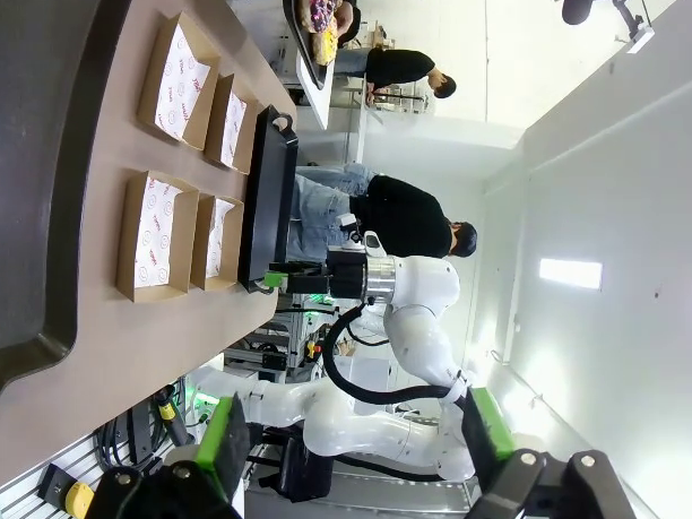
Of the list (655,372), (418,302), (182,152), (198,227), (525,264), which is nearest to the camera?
(182,152)

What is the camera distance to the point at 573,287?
9.746ft

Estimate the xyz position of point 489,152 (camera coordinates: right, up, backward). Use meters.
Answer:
(1.748, 1.320, -4.694)

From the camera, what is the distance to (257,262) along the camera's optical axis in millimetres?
901

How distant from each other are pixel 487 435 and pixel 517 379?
14.010ft

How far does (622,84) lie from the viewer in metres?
2.315

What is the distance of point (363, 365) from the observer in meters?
2.894

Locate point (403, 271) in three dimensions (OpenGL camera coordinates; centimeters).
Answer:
(9.8, -2.1, -69.5)

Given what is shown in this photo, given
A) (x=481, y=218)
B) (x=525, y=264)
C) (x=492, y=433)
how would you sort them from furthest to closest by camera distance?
1. (x=481, y=218)
2. (x=525, y=264)
3. (x=492, y=433)

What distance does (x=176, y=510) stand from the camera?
0.085m

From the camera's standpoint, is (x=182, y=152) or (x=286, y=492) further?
(x=286, y=492)

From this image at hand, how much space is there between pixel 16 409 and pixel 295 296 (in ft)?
7.695

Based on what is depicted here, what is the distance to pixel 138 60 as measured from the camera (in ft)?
1.225

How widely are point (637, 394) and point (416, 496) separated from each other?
3283 millimetres

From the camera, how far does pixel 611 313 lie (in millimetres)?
2385

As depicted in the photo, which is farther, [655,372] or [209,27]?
[655,372]

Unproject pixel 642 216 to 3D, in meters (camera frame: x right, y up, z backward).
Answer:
(1.892, 0.281, -2.121)

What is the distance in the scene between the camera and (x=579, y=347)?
108.33 inches

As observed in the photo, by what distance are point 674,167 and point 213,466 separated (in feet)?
8.669

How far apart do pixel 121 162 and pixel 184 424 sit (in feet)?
2.273

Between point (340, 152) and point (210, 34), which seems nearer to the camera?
point (210, 34)

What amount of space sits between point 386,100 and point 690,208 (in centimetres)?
389.6

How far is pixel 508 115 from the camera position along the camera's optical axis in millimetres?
4537
